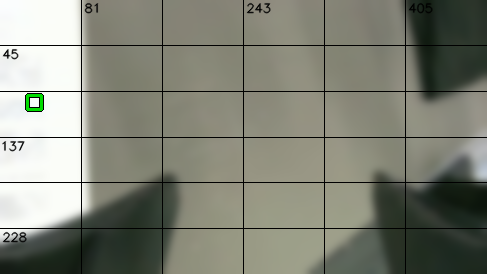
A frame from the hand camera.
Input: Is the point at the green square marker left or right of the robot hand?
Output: left
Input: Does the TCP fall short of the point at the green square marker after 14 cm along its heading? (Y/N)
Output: N
